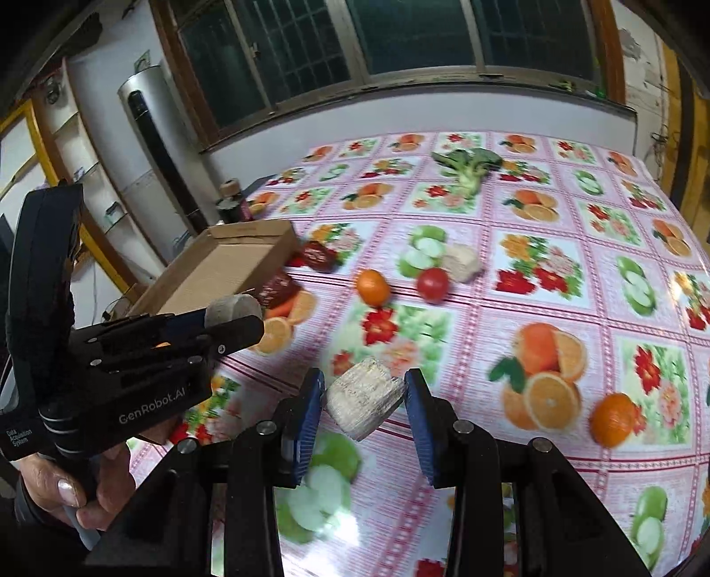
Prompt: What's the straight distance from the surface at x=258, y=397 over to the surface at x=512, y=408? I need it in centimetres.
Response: 19.8 centimetres

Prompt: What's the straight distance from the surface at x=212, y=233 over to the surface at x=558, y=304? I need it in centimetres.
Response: 50.1 centimetres

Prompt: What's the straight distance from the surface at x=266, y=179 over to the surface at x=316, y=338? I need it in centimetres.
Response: 175.0 centimetres

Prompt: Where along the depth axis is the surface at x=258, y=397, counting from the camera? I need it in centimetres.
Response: 21.1 centimetres

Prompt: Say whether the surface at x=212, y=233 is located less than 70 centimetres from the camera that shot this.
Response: yes

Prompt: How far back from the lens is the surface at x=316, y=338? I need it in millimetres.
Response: 240 millimetres

